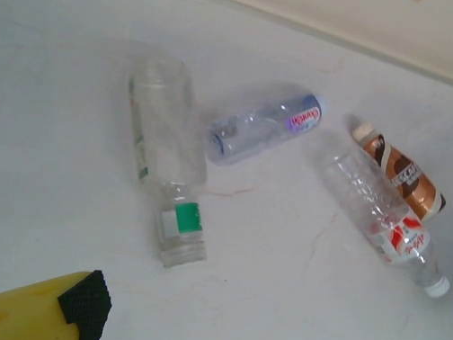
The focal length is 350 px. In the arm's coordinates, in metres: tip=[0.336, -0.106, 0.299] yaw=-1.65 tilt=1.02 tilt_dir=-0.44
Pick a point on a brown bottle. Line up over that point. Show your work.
Brown bottle: at (418, 191)
Spot straight below the gripper: (124, 324)
Offset right in the picture: about 0.347 m
Offset up in the picture: about 0.169 m
Picture right, in the arm's axes = (cos(yaw), sin(yaw)) = (cos(-1.65), sin(-1.65)) = (-0.079, -0.997)
Picture up, in the arm's axes = (-sin(yaw), cos(yaw)) = (0.997, -0.079)
Move = offset right * picture right + offset up * picture up = 0.347 * (-0.079, -0.997) + 0.169 * (0.997, -0.079) = (0.141, -0.359) m
New position = tip + move = (0.336, -0.106) + (0.141, -0.359) = (0.477, -0.465) m
Length of the move = sqrt(0.141^2 + (-0.359)^2) = 0.386 m
Lined up already (within 0.02 m)? 0.386 >= 0.02, so no
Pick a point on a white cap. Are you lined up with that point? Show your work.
White cap: at (438, 290)
Spot straight below the gripper: (124, 324)
Offset right in the picture: about 0.370 m
Offset up in the picture: about 0.041 m
Picture right, in the arm's axes = (cos(yaw), sin(yaw)) = (cos(-1.65), sin(-1.65)) = (-0.079, -0.997)
Picture up, in the arm's axes = (-sin(yaw), cos(yaw)) = (0.997, -0.079)
Move = offset right * picture right + offset up * picture up = 0.370 * (-0.079, -0.997) + 0.041 * (0.997, -0.079) = (0.012, -0.372) m
New position = tip + move = (0.336, -0.106) + (0.012, -0.372) = (0.348, -0.478) m
Length of the move = sqrt(0.012^2 + (-0.372)^2) = 0.372 m
Lined up (within 0.02 m)? 0.372 >= 0.02, so no
